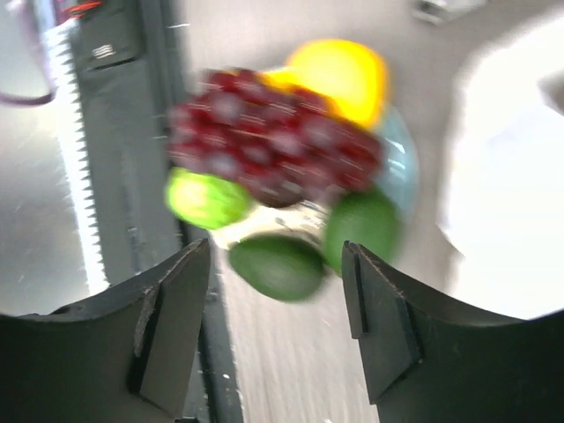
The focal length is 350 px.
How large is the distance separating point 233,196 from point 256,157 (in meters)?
0.070

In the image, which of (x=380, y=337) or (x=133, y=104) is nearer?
(x=380, y=337)

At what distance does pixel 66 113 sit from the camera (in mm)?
395

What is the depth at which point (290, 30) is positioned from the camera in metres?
0.328

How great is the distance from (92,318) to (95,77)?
0.400 metres

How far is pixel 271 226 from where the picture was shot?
1.128ft

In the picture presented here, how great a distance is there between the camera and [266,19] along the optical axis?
0.333 meters

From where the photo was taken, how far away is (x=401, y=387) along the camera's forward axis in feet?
0.275

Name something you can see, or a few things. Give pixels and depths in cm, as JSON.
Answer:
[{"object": "grapes", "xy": [273, 141], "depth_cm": 22.1}]

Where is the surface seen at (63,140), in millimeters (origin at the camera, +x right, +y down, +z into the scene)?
(-258, -82, 400)

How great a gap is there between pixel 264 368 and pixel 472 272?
237mm

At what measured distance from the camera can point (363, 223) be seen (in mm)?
266

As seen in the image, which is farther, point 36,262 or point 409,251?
point 36,262

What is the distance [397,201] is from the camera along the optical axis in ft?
1.028

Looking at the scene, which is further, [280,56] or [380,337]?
[280,56]

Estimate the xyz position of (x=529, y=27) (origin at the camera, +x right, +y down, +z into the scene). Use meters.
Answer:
(0.203, -0.151, 0.282)

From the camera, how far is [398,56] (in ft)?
1.010

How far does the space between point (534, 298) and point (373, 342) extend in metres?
0.195
